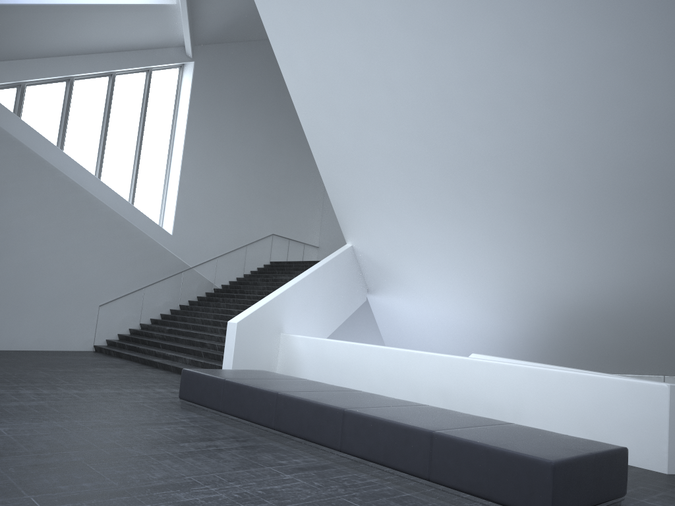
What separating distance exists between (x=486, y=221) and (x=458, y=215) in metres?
0.72

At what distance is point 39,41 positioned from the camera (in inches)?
559

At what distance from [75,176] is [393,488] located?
13.6m

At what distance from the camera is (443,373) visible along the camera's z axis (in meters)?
9.81

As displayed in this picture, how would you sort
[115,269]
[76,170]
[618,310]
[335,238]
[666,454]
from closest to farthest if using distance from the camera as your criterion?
1. [666,454]
2. [618,310]
3. [76,170]
4. [115,269]
5. [335,238]

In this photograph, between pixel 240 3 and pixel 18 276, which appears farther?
pixel 240 3

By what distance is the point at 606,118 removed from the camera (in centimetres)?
818

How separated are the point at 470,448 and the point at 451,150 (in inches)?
278

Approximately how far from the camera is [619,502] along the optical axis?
5.35 m

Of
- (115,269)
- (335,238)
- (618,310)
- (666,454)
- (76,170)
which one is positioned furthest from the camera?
(335,238)

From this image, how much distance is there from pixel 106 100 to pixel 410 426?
15.2 meters

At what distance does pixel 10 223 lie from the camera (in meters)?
14.3

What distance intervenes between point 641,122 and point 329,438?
5819 mm

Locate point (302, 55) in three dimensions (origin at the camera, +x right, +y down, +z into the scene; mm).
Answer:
(-719, -4103, 12150)

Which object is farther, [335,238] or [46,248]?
[335,238]

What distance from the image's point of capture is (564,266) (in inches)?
434

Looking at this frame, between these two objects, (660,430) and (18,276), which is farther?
(18,276)

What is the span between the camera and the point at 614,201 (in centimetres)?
910

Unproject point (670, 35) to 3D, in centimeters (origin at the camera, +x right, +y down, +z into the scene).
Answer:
(388, -253, 682)

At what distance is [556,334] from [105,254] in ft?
39.9

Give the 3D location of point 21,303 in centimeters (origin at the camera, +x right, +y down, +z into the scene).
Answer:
(-788, 126, 1458)

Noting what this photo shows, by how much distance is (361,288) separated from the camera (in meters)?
17.8

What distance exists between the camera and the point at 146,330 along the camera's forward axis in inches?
679
